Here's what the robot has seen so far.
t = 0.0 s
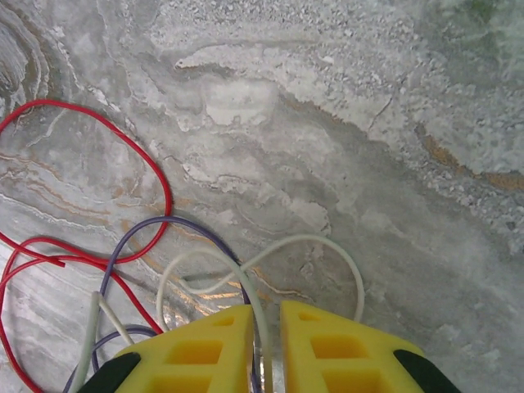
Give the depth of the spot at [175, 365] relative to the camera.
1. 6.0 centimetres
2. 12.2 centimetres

1

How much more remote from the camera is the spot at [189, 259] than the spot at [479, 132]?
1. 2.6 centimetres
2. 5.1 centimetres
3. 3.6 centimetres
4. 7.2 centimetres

1

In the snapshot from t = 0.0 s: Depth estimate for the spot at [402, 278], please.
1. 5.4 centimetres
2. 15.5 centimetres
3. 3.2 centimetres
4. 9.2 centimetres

4

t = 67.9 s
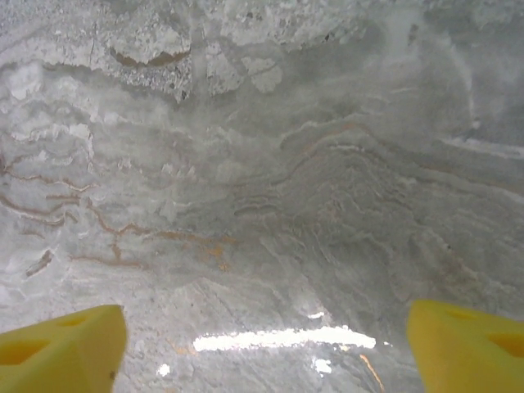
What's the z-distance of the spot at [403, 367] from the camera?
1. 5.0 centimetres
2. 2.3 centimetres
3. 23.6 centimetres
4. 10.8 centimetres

4

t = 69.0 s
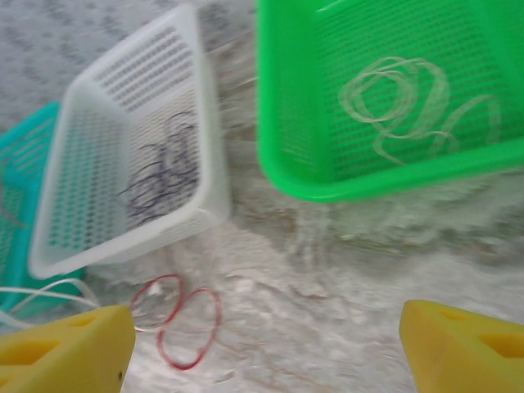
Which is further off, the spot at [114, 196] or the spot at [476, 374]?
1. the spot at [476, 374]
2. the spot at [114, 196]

2

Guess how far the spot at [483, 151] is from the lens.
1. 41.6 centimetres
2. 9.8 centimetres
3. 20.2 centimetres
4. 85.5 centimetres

3

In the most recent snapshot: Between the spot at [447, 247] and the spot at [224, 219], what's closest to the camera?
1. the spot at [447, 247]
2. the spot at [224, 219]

1

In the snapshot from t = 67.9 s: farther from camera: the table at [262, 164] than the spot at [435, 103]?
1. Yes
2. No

1

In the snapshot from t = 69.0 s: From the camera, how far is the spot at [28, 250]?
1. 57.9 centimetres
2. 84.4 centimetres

1

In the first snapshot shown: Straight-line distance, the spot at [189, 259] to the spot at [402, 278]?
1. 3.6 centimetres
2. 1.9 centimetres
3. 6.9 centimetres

3

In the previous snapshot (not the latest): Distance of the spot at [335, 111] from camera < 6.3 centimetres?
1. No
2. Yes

1

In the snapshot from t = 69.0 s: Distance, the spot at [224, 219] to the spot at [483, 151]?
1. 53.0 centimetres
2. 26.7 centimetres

2

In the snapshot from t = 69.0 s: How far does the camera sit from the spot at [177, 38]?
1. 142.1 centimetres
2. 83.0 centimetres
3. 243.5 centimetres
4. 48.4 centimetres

4

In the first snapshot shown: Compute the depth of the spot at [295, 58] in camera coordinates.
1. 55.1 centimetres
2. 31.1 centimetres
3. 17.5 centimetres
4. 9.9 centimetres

4

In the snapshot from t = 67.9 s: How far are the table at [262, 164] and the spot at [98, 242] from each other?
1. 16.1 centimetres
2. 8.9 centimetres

2

